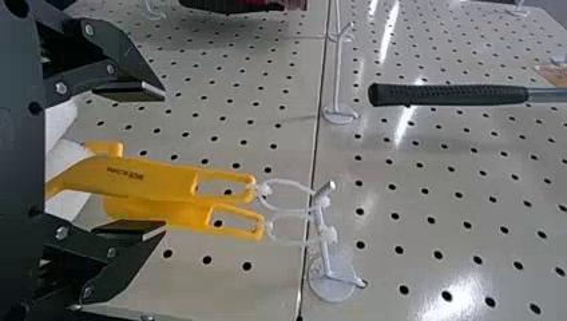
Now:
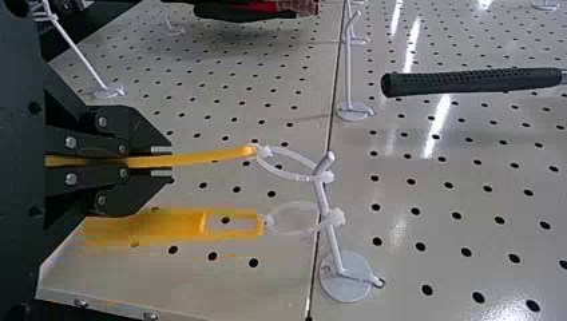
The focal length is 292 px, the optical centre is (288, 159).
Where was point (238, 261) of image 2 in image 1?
[232, 265]
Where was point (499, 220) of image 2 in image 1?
[467, 224]
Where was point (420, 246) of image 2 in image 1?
[399, 249]
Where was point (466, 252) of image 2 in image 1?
[437, 254]
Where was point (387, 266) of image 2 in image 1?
[368, 268]
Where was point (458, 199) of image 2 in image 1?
[432, 205]
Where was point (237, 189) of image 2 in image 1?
[228, 192]
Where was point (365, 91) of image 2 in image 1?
[351, 93]
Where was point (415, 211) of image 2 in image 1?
[394, 216]
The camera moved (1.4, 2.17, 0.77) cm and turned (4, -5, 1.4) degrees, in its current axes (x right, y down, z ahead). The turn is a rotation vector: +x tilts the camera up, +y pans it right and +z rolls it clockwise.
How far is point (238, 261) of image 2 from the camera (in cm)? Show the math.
Match in image 1: (232, 265)
Lens distortion: small
Corrected for the turn = (232, 265) rotated by (-4, 5, -1.4) degrees = (260, 288)
Shift in y = 288 - 261 = 27 px
Pixels from centre = 288 - 159 = 129 px
Depth = (focal length · move down - pixels from centre · move ahead) / shift = (292 · 2.17 - 129 · 0.77) / 27 = (633.64 - 99.33) / 27 = 534.31 / 27 = 19.8 cm
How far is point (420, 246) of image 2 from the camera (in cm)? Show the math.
Match in image 1: (399, 249)
Lens distortion: small
Corrected for the turn = (399, 249) rotated by (-4, 5, -1.4) degrees = (435, 273)
Shift in y = 273 - 246 = 27 px
Pixels from centre = 273 - 159 = 114 px
Depth = (focal length · move down - pixels from centre · move ahead) / shift = (292 · 2.17 - 114 · 0.77) / 27 = (633.64 - 87.78) / 27 = 545.86 / 27 = 20.2 cm
